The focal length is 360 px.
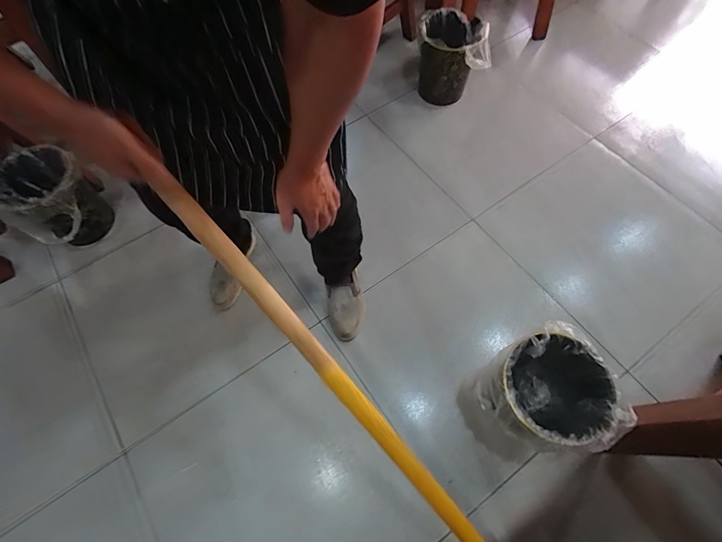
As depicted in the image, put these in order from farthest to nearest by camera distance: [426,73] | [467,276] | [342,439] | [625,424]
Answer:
1. [426,73]
2. [467,276]
3. [342,439]
4. [625,424]

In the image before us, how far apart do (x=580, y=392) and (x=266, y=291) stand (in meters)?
0.763

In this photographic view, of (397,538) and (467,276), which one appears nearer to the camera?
(397,538)

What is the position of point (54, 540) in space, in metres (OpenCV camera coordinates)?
(-1.073, 0.943, 1.244)

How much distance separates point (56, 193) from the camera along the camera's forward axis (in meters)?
0.990

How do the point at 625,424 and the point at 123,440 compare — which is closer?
the point at 625,424

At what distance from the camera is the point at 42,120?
3.714 ft

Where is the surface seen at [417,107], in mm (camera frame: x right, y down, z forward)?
(233, -676, 1507)

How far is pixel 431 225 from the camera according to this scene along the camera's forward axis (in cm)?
115.7

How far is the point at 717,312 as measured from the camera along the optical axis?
3.765 feet

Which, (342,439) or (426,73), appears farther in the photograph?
(426,73)

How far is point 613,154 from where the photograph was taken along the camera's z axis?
1.299m

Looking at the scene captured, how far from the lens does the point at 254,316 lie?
3.602 ft

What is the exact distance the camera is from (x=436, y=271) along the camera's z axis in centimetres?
111.4

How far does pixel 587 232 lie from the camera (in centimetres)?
126.7

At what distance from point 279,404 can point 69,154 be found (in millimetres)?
945

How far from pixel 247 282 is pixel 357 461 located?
0.668 meters

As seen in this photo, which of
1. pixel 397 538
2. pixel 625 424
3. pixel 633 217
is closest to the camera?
pixel 625 424

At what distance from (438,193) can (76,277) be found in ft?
3.942

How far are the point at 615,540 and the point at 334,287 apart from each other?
2.857 ft

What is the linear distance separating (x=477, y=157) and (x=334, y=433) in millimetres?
1113

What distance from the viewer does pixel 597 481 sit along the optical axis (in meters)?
0.874

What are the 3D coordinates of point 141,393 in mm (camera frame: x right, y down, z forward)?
(-566, 318, 924)
